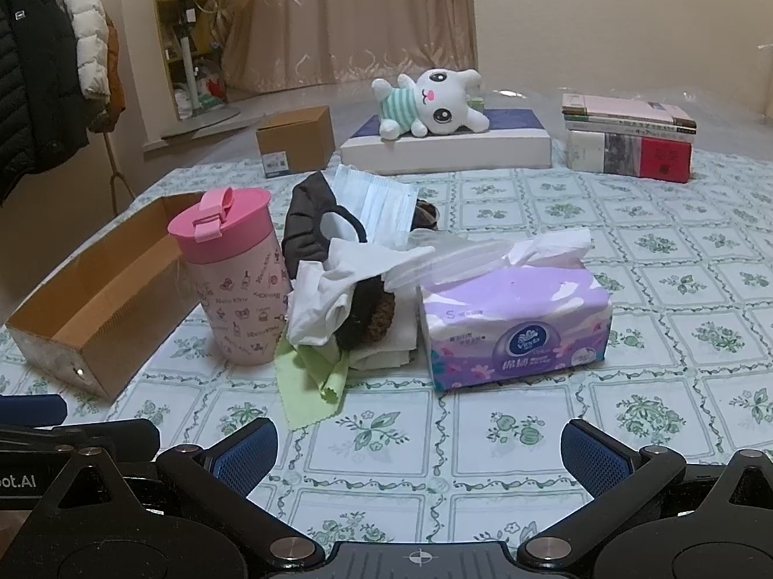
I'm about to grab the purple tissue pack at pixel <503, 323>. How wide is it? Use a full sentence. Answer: Edge to edge, the purple tissue pack at pixel <503, 323> spans 8.1 cm.
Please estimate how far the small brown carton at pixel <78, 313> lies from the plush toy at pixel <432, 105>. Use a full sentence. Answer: Measured in 3D, the distance from the small brown carton at pixel <78, 313> to the plush toy at pixel <432, 105> is 62.9 cm.
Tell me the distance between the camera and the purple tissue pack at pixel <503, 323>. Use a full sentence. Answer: The distance between the lens and the purple tissue pack at pixel <503, 323> is 29.1 cm.
